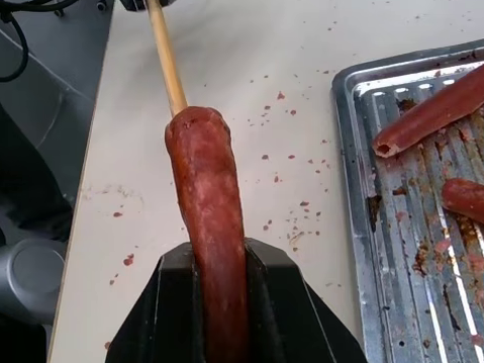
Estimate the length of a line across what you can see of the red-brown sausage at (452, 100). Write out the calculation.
Physical size: about 1.7 cm
Opposite edges: (445, 88), (462, 117)
Size in the image = sqrt((462 - 445)^2 + (117 - 88)^2) = 34 px
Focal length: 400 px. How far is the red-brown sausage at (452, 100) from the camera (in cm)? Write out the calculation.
Depth = focal length * physical size / size in the image = 400 * 1.7 / 34 = 20.0 cm
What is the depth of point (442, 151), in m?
0.207
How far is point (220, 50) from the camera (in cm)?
31.3
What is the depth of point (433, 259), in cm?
18.1
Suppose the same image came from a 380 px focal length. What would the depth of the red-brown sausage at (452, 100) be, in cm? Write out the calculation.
Depth = focal length * physical size / size in the image = 380 * 1.7 / 34 = 19.0 cm
